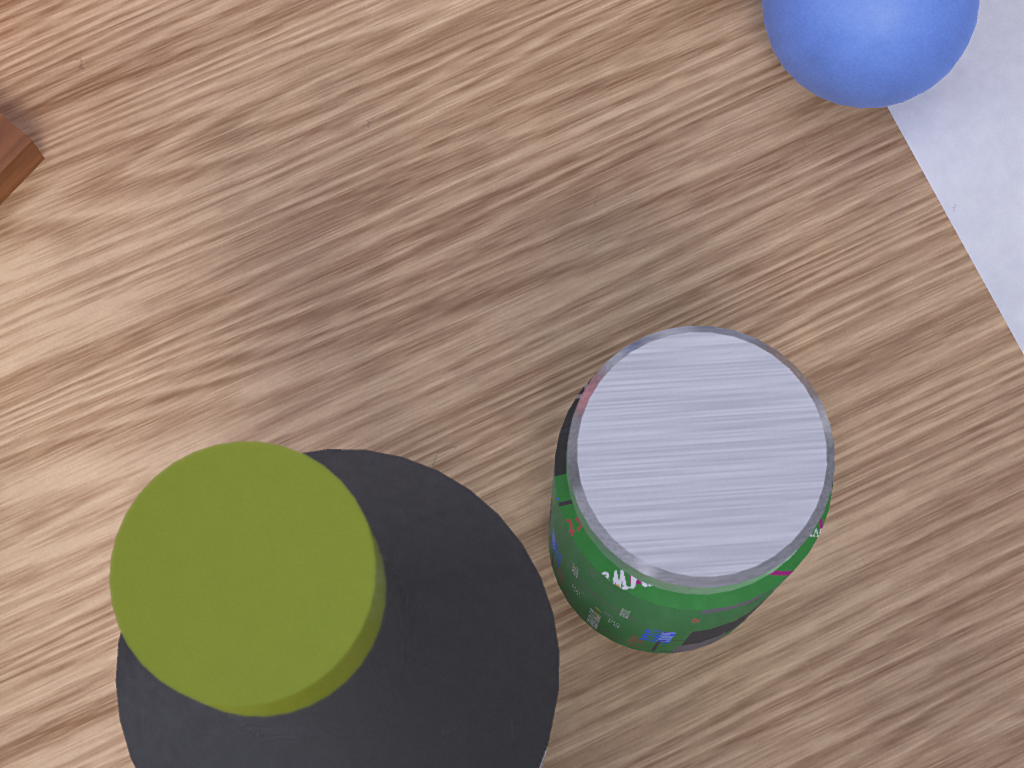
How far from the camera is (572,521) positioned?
0.417m

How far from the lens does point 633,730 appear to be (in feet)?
1.664

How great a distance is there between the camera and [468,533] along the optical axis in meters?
0.314

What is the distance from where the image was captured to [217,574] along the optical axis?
0.215m

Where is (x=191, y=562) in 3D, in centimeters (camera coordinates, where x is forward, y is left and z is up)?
(21.5, 3.6, -2.0)

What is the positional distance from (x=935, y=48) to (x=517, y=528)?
170 millimetres

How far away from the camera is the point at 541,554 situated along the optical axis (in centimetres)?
51.8

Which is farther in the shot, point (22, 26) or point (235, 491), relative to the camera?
point (22, 26)

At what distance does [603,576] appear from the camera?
0.417 metres

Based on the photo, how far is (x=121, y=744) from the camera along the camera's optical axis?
0.507 meters

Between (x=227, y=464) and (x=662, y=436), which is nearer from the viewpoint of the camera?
(x=227, y=464)

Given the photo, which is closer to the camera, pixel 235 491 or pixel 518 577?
pixel 235 491

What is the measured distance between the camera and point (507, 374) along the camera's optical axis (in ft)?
1.740

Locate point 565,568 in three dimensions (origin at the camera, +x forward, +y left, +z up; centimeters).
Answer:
(46.8, -1.3, -4.5)

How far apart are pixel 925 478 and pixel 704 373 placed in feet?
0.461

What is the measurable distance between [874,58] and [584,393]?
0.153 meters
